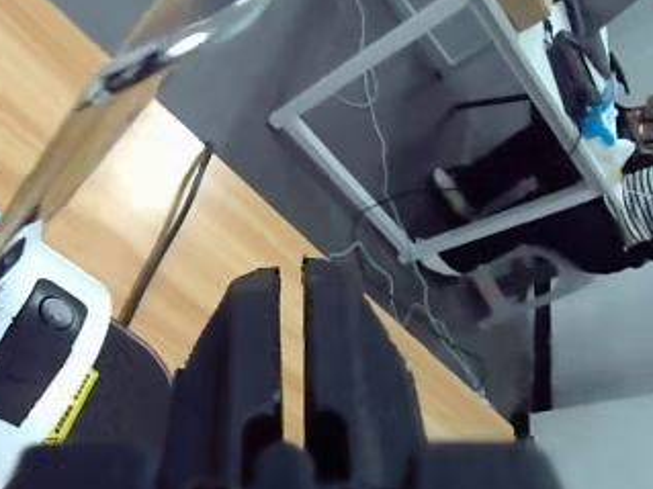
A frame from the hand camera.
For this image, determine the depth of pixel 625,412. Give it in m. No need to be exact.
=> ~2.26 m
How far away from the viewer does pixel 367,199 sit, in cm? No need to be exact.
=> ~215 cm
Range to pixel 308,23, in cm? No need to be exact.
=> ~233 cm
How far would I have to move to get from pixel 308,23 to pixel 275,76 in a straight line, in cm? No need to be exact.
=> ~39 cm
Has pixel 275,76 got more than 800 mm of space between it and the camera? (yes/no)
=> yes
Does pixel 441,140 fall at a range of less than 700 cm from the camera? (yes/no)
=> yes
